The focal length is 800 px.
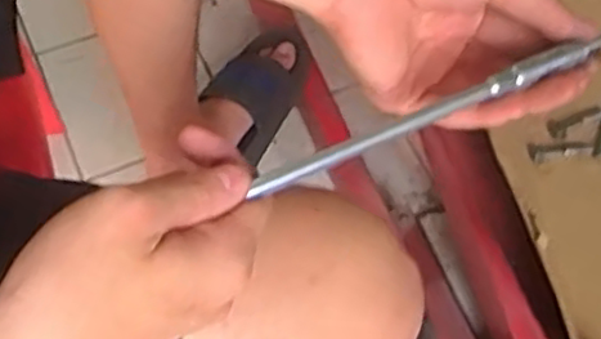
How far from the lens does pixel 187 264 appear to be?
0.281 metres

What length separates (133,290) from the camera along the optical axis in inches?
10.57

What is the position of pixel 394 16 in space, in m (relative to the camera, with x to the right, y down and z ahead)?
(0.041, -0.067, 0.352)

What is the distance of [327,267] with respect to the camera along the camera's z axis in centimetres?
39.3

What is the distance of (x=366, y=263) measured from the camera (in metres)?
0.402

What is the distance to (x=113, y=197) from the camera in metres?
0.274

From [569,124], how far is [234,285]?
27.6 centimetres

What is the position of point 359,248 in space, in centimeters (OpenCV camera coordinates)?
(3.0, 3.9, 40.3)

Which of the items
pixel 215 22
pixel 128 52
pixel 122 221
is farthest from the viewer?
pixel 215 22

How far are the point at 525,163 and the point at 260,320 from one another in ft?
0.641

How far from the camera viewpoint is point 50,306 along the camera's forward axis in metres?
0.259

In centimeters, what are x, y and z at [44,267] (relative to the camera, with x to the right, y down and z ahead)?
(-8.4, 3.2, 26.3)

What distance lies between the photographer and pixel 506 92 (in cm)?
34.9

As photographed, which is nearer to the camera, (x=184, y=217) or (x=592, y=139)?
(x=184, y=217)

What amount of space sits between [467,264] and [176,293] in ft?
1.996

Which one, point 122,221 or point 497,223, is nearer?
point 122,221

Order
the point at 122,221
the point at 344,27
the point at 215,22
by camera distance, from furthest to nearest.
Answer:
the point at 215,22 > the point at 344,27 > the point at 122,221

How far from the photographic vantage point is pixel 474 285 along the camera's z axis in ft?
2.777

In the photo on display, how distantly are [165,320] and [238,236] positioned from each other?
42mm

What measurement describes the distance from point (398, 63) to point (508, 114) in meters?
0.054

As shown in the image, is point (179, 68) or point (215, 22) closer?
point (179, 68)

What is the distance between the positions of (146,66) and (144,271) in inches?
20.34

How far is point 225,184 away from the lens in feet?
1.019
